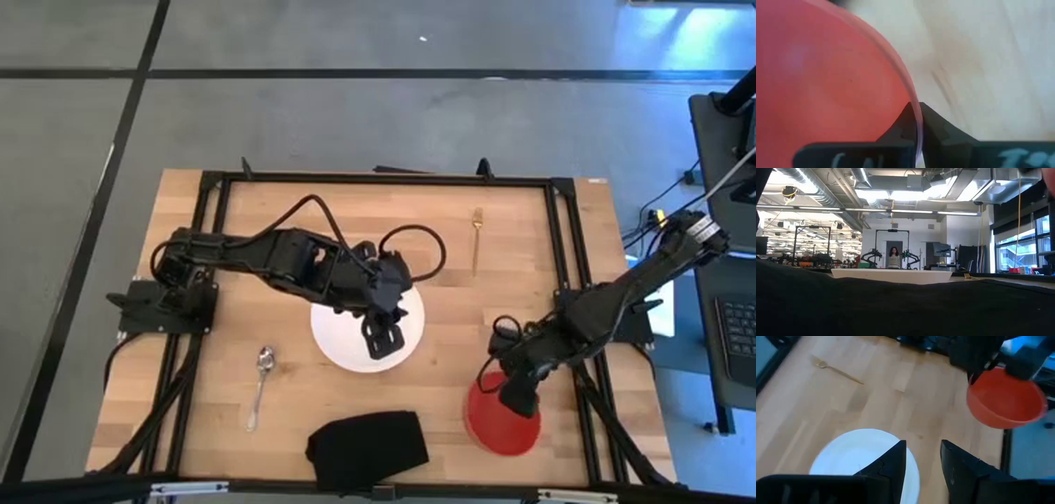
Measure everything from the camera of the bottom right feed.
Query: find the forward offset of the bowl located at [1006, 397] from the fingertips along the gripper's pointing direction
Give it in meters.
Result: About 0.246 meters along the axis.
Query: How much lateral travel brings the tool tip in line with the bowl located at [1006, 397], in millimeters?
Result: I'd say 217 millimeters to the right.
